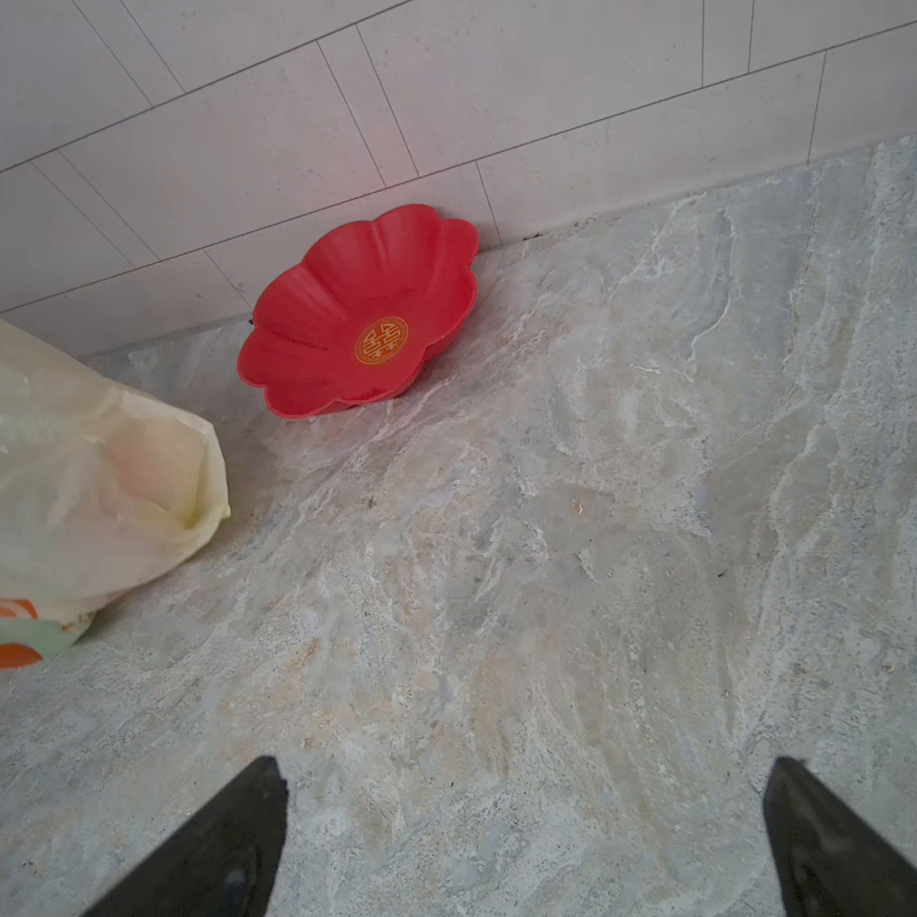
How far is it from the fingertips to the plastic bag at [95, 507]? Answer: Estimated at 43.2 centimeters.
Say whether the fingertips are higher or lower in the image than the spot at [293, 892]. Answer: The fingertips are higher in the image.
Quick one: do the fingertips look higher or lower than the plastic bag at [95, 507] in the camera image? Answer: In the camera image, the fingertips appear lower than the plastic bag at [95, 507].
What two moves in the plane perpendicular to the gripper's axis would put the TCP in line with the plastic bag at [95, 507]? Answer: It's 32.0 centimeters left and 9.8 centimeters down.
